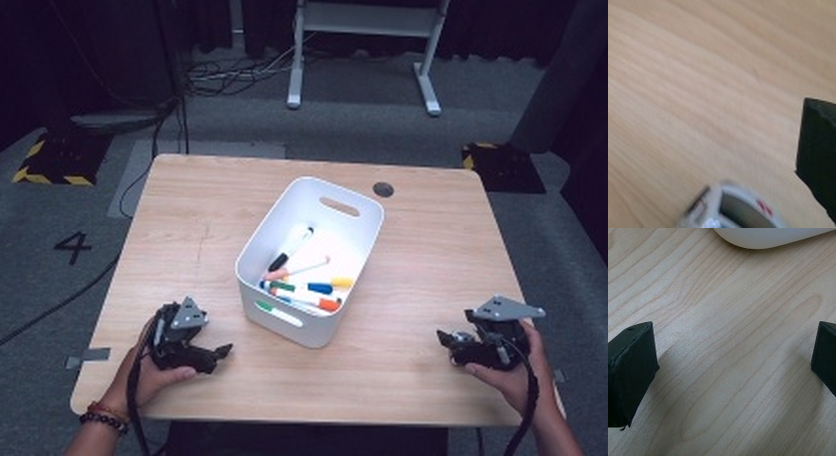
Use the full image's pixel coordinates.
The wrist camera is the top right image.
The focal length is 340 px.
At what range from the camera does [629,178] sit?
15.0 cm

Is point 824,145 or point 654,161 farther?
point 654,161

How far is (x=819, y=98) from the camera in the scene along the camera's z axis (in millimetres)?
193

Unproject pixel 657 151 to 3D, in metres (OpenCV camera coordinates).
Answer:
(-0.030, 0.018, 0.158)

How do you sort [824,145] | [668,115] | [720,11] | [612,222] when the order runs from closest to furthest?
1. [824,145]
2. [612,222]
3. [668,115]
4. [720,11]

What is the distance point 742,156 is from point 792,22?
93 millimetres

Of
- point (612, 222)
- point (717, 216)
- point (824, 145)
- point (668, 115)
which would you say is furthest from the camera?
point (668, 115)

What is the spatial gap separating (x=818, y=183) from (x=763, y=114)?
86 mm

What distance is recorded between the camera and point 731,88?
7.18 inches

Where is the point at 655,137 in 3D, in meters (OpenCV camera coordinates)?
(-0.032, 0.011, 0.161)

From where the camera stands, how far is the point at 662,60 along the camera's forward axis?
179mm

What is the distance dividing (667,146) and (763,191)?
4.8 centimetres

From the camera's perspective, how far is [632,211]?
144mm

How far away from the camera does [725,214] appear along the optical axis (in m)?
0.120

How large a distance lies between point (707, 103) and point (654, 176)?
0.154 ft

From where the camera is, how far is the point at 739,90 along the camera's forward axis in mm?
183

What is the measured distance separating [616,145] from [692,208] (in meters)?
0.046

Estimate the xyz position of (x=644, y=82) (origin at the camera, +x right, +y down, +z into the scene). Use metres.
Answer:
(-0.040, -0.016, 0.172)

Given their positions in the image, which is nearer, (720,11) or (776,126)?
(776,126)

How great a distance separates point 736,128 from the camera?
6.83 inches

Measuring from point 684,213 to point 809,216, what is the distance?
0.187 ft

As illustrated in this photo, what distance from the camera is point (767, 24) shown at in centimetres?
20.7

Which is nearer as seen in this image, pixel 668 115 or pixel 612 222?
pixel 612 222
